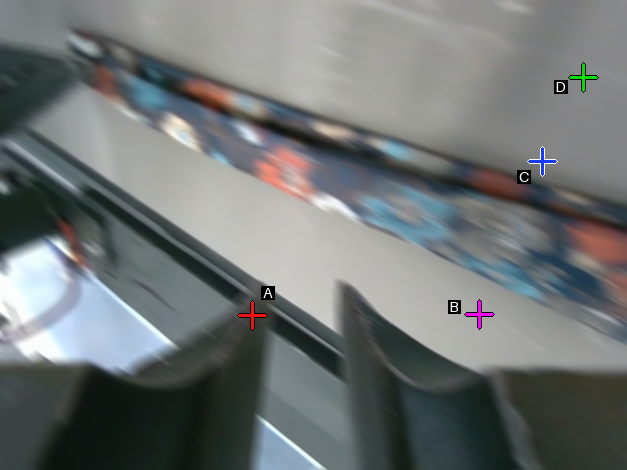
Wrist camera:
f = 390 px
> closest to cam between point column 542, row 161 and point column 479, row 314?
Point column 542, row 161
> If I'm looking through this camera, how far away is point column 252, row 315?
0.106 meters
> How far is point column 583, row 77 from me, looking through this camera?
0.123 meters
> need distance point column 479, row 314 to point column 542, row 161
0.079 meters
